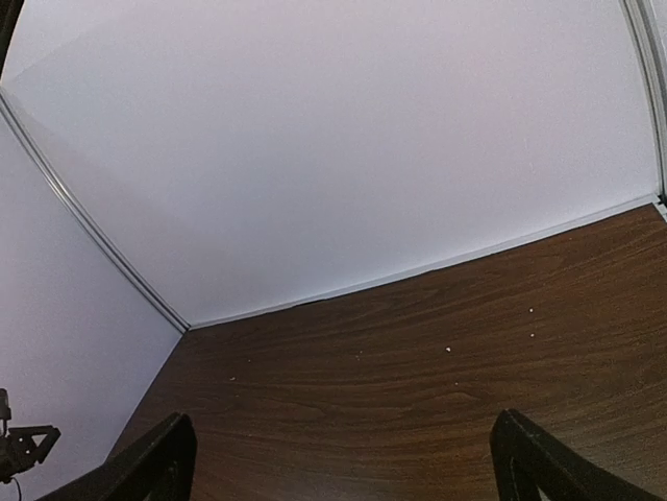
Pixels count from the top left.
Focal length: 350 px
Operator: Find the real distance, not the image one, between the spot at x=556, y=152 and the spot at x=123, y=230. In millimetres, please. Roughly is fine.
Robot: 958 mm
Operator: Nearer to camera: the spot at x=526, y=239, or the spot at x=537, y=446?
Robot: The spot at x=537, y=446
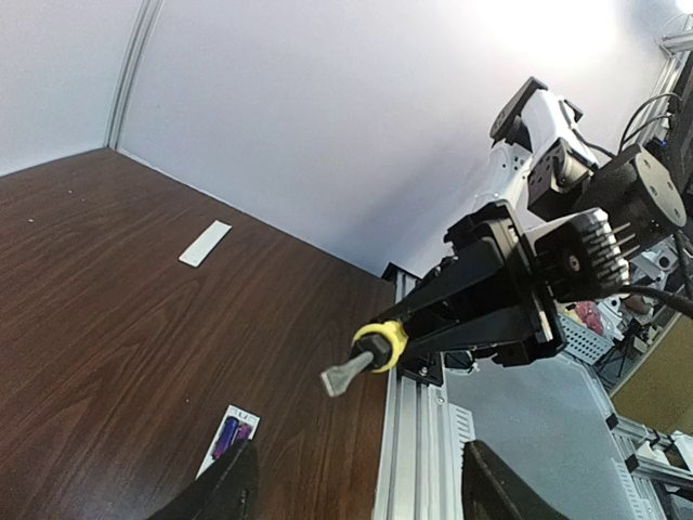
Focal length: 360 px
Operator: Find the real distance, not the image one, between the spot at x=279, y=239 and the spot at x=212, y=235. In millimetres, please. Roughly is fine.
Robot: 129 mm
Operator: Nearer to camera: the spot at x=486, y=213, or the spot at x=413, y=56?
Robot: The spot at x=486, y=213
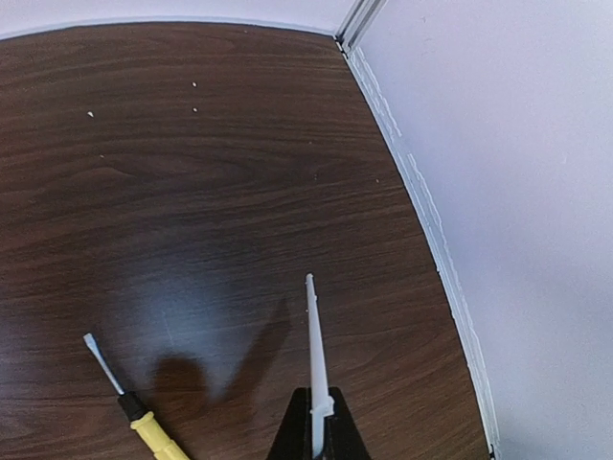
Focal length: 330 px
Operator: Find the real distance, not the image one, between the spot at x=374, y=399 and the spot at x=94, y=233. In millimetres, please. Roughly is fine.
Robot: 270 mm
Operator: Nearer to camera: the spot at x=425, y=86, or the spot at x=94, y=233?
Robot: The spot at x=94, y=233
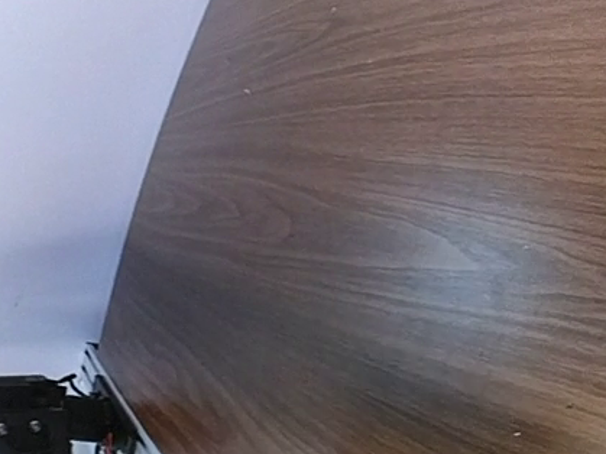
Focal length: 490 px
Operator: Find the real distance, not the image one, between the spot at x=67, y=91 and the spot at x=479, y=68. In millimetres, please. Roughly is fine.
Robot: 661 mm
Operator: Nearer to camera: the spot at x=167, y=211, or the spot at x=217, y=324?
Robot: The spot at x=217, y=324
